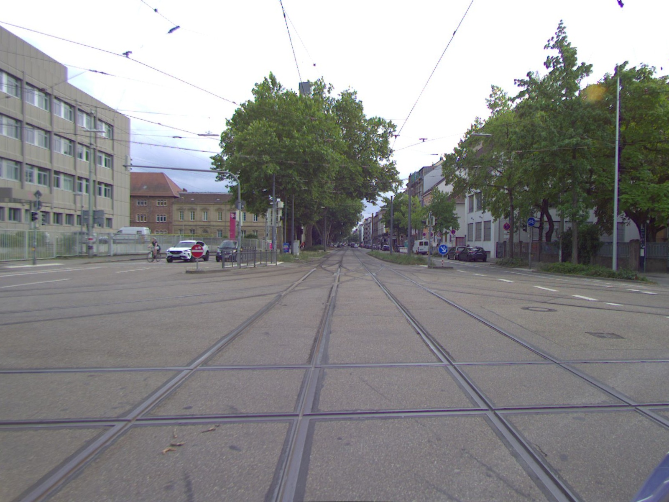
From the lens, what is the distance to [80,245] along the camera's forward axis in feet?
132

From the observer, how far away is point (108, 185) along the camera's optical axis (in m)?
67.8

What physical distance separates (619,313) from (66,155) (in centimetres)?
6612

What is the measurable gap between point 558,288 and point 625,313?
4.58m

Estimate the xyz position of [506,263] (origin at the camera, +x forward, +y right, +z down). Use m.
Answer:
(31.41, 13.24, 0.92)

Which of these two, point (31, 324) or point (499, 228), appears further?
point (499, 228)

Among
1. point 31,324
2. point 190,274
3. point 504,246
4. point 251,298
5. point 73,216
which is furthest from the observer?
point 73,216

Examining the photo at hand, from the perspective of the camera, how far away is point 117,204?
230 ft

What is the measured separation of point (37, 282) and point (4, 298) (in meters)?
3.94

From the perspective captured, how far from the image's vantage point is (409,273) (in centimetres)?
1956

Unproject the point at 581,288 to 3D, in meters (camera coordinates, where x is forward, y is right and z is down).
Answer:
(13.90, 8.45, 1.22)

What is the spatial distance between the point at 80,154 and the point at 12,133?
40.9ft

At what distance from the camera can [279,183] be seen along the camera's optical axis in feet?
121

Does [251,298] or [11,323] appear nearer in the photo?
[11,323]

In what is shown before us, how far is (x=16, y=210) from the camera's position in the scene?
4977cm

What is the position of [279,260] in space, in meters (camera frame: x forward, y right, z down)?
(28.95, -3.80, 0.63)

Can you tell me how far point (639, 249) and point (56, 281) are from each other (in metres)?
29.4

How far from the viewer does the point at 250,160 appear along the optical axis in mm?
31851

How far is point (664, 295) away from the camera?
1228 centimetres

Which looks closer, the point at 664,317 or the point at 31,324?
the point at 31,324

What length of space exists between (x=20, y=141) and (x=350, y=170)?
3876 centimetres

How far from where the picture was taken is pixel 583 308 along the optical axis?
9496mm

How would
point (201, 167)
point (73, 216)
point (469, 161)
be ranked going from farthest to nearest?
point (73, 216), point (469, 161), point (201, 167)
